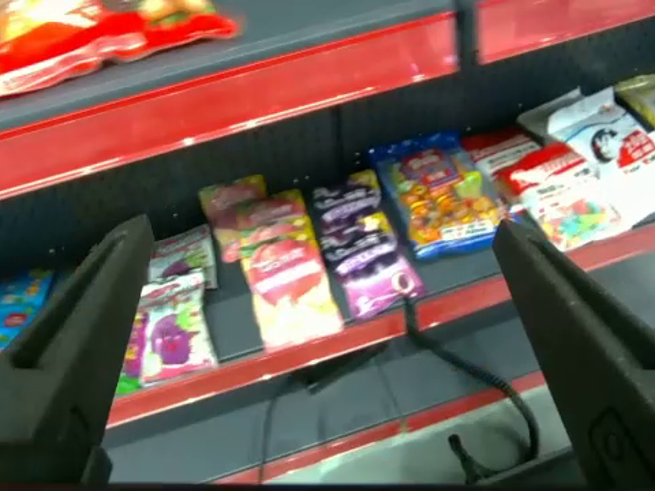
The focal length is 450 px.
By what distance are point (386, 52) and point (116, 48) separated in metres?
0.187

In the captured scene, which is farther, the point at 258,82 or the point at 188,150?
the point at 188,150

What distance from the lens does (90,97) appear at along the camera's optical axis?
0.280m

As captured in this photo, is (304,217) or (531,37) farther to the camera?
(304,217)

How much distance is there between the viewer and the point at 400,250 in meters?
0.690

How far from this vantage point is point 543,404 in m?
1.021

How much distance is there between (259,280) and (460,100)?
1.525 feet

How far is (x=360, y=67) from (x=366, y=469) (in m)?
0.867

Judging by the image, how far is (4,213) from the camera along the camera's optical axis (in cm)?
64.7

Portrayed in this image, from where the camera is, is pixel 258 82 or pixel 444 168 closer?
pixel 258 82

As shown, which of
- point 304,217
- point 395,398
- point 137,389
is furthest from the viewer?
point 395,398

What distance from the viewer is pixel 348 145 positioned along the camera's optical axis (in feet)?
2.523

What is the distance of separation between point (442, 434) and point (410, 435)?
0.235 feet

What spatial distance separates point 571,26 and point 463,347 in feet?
2.613

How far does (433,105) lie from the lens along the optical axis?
0.777 m

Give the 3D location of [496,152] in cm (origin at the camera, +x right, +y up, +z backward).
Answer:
(28.8, 15.9, -79.4)

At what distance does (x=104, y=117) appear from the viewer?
283 mm

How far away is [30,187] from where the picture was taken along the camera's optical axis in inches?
11.38

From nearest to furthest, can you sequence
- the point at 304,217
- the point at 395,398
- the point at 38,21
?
the point at 38,21 → the point at 304,217 → the point at 395,398

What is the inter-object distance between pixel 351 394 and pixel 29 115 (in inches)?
32.92

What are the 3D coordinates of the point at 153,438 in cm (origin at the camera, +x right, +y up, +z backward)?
(-36.6, -40.8, -90.7)

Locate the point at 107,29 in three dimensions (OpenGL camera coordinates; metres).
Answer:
(-0.150, 0.148, -0.296)

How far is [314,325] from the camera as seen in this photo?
0.628 meters
